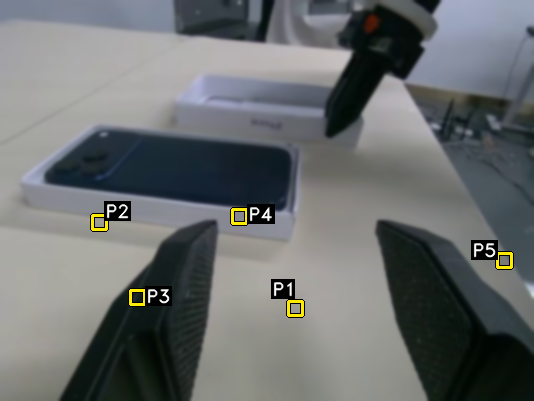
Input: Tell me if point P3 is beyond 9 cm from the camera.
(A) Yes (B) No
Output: B
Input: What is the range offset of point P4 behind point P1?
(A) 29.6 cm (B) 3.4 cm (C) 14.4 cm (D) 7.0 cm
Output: B
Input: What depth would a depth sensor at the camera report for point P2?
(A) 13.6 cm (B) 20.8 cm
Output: B
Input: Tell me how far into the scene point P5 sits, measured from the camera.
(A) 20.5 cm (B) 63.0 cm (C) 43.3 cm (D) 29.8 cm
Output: A
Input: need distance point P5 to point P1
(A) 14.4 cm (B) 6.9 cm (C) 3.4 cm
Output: A
